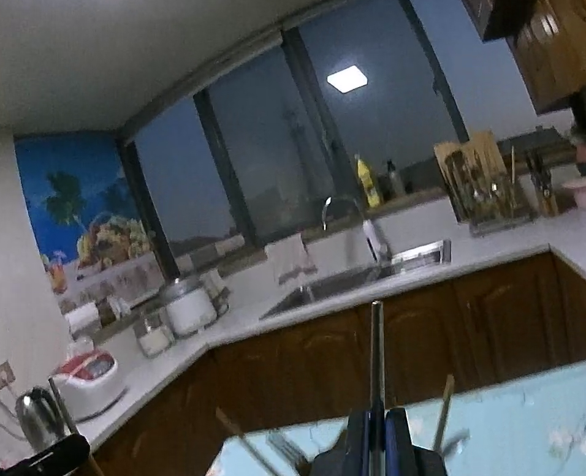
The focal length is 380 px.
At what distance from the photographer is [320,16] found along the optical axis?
78.49 inches

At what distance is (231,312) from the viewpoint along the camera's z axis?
2.096m

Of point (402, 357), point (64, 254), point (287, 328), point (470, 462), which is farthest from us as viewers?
point (64, 254)

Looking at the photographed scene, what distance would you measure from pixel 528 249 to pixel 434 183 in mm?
823

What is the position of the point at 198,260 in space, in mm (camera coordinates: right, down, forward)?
(-643, 128, 2509)

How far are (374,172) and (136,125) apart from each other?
69.54 inches

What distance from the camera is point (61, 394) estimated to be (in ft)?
3.801

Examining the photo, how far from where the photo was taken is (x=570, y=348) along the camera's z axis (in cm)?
103.2

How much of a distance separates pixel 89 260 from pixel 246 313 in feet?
3.396

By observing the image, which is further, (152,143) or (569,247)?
(152,143)

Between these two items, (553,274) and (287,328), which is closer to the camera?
(553,274)

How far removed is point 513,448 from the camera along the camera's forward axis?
1.203 ft

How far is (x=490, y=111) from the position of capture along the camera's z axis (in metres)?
1.693

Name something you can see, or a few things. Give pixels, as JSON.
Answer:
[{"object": "metal chopstick", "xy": [377, 366]}]

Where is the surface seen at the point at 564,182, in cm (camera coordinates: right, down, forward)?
(119.5, -31.9, 138.5)

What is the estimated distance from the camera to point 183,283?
2.010 meters

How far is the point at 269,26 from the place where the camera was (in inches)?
80.40

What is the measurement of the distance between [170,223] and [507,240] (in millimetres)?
2121
